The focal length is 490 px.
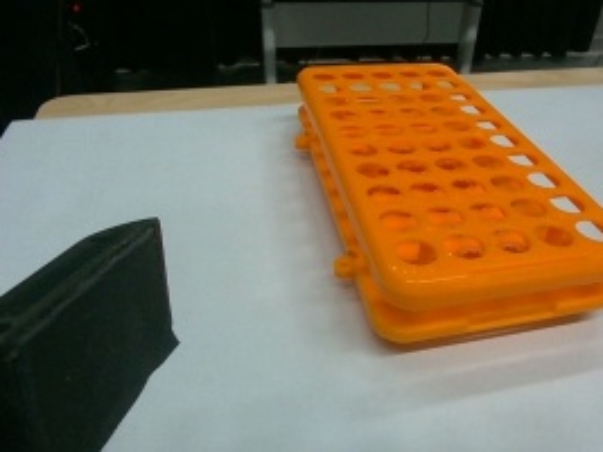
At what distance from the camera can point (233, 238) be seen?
292 mm

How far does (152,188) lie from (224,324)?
0.13 m

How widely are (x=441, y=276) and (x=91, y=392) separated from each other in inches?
5.87

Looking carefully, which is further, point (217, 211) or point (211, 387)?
point (217, 211)

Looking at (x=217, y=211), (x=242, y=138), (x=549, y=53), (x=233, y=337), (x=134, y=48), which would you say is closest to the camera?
(x=233, y=337)

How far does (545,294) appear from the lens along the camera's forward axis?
0.694 feet

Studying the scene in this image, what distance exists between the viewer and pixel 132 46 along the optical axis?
189.1 cm

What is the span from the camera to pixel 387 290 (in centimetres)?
19.7

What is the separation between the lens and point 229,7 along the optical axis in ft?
6.77

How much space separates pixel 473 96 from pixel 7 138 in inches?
13.49

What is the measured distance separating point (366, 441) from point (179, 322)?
10.5 cm

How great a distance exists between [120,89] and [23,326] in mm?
2093

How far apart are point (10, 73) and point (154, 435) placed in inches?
52.96

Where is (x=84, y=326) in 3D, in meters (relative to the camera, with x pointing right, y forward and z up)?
(-0.029, 0.070, -0.013)

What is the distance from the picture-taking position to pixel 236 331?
237mm

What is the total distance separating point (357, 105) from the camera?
1.062ft

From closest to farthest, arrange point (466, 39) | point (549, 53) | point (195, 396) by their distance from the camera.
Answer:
point (195, 396) < point (466, 39) < point (549, 53)

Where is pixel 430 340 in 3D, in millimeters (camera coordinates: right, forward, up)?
(61, 228, -54)

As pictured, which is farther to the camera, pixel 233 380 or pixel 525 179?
pixel 525 179

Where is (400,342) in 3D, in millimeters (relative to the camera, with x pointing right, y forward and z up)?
(47, 227, -55)

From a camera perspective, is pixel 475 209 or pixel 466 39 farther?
pixel 466 39

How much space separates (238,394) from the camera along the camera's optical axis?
21.0cm

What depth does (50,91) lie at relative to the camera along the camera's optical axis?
135.3cm
